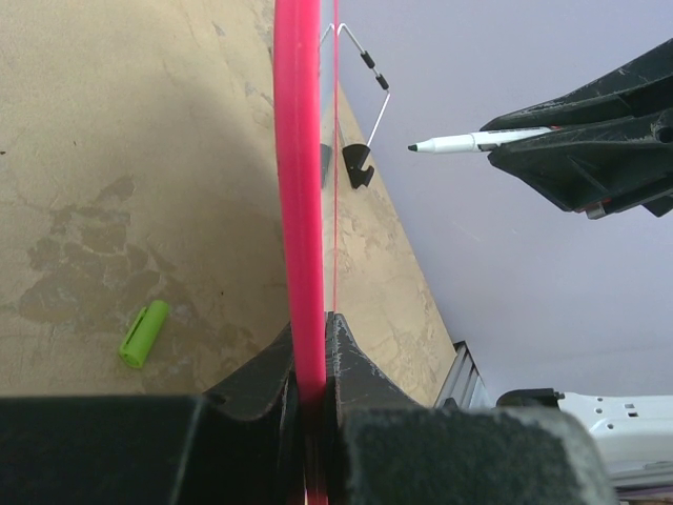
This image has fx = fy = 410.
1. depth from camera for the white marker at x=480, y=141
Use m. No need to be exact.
0.20 meters
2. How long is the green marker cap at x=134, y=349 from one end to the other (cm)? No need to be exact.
4 centimeters
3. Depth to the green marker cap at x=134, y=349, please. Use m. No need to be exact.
0.22 meters
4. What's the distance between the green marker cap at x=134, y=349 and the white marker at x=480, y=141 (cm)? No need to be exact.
21 centimeters
